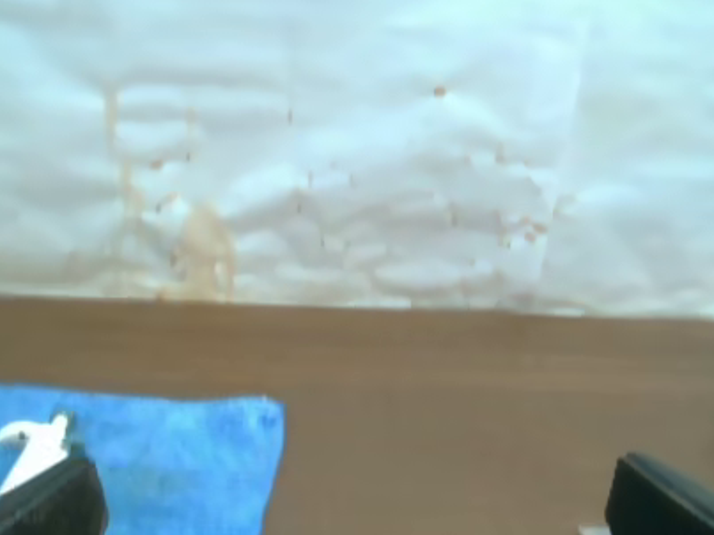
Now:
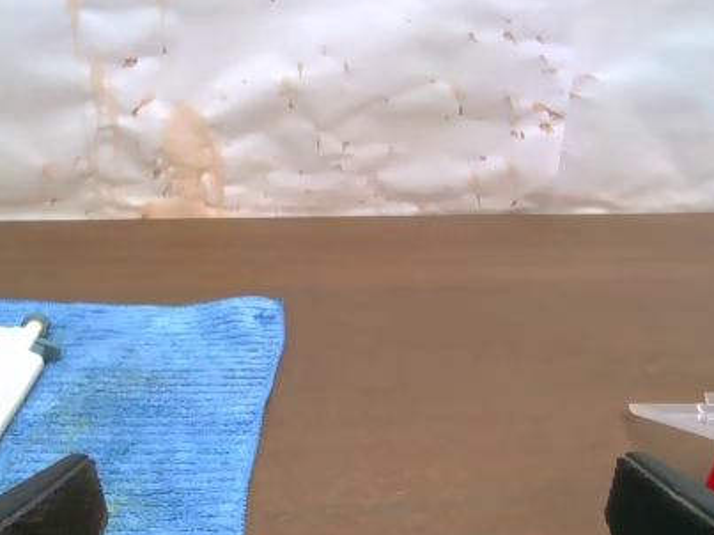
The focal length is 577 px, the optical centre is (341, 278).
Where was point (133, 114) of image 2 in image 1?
[156, 210]
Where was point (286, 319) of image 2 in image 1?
[285, 422]
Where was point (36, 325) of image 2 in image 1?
[63, 420]
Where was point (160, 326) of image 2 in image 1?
[173, 423]
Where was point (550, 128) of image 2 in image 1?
[533, 239]
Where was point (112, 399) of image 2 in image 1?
[130, 499]
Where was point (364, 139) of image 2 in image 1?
[364, 240]
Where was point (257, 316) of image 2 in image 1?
[260, 418]
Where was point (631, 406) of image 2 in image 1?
[581, 529]
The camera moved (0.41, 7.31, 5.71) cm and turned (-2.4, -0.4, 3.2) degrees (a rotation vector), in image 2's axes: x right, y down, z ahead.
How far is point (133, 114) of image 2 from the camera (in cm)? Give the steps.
In image 1: (156, 210)
Lens distortion: small
With the camera's turn undone = (156, 210) rotated by (2.4, 0.4, -3.2) degrees = (155, 196)
Parallax in y = 196 - 114 = 82 px
Pixels from centre = 196 - 278 = -82 px
Depth = (focal length * move down - pixels from centre * move ahead) / parallax = (577 * 7.31 - (-82) * 5.71) / 82 = (4217.87 - (-468.22)) / 82 = 4686.09 / 82 = 57.1 cm
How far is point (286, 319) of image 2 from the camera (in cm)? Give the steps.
In image 1: (285, 422)
Lens distortion: small
With the camera's turn undone = (285, 422) rotated by (2.4, 0.4, -3.2) degrees = (297, 399)
Parallax in y = 399 - 319 = 80 px
Pixels from centre = 399 - 278 = 121 px
Depth = (focal length * move down - pixels from centre * move ahead) / parallax = (577 * 7.31 - 121 * 5.71) / 80 = (4217.87 - 690.91) / 80 = 3526.96 / 80 = 44.1 cm
